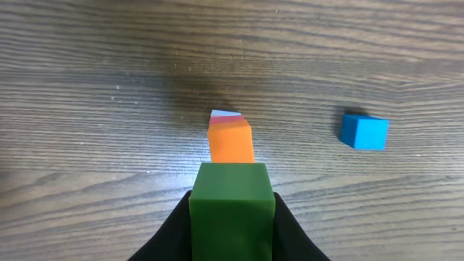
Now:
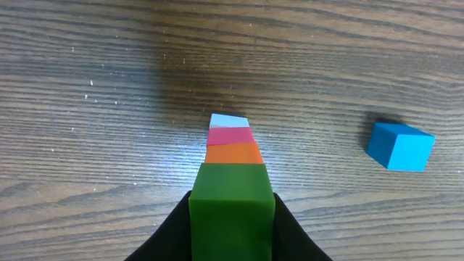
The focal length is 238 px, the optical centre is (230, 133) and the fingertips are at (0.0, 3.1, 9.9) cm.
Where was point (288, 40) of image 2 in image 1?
[269, 51]
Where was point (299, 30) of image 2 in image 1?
[277, 43]
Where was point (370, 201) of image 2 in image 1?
[348, 184]
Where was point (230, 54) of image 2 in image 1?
[225, 62]
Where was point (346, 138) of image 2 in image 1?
[322, 128]
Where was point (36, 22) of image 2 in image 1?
[80, 43]
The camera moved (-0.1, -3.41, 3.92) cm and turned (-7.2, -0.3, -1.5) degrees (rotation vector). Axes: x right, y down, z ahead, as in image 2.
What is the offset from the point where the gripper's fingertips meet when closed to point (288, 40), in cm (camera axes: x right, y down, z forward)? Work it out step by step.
In image 1: (269, 51)
Lens distortion: small
With the camera's turn undone = (269, 51) rotated by (7.2, 0.3, 1.5) degrees = (275, 17)
Disparity in y = 17 − 40 = -23 px
Pixels from centre = 17 − 133 = -116 px
Depth = (focal length × move down − pixels from centre × move ahead) ÷ disparity = (238 × (-3.41) − (-116) × 3.92) ÷ (-23) = (-811.58 − (-454.72)) ÷ (-23) = -356.86 ÷ (-23) = 15.5 cm
Right of the camera = (x − centre x) × depth ÷ focal length = (288 − 230) × 15.5 ÷ 238 = 3.8 cm
Down from the camera = (y − centre y) × depth ÷ focal length = (40 − 133) × 15.5 ÷ 238 = -6.1 cm
Offset = (right, down, depth) − fingertips = (3.8, -6.1, 15.5) − (0.0, 3.1, 9.9) = (3.8, -9.2, 5.6) cm
Would closing now pinch that exact spot? no
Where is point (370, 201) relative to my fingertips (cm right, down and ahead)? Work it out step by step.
In image 1: (348, 184)
Lens distortion: small
With the camera's turn undone = (348, 184) rotated by (7.2, 0.3, 1.5) degrees = (346, 156)
Disparity in y = 156 − 201 = -45 px
Pixels from centre = 156 − 133 = 23 px
Depth = (focal length × move down − pixels from centre × move ahead) ÷ disparity = (238 × (-3.41) − 23 × 3.92) ÷ (-45) = (-811.58 − 90.16) ÷ (-45) = -901.74 ÷ (-45) = 20.0 cm
Right of the camera = (x − centre x) × depth ÷ focal length = (370 − 230) × 20.0 ÷ 238 = 11.8 cm
Down from the camera = (y − centre y) × depth ÷ focal length = (201 − 133) × 20.0 ÷ 238 = 5.7 cm
Offset = (right, down, depth) − fingertips = (11.8, 5.7, 20.0) − (0.0, 3.1, 9.9) = (11.8, 2.6, 10.1) cm
Would closing now pinch that exact spot? no
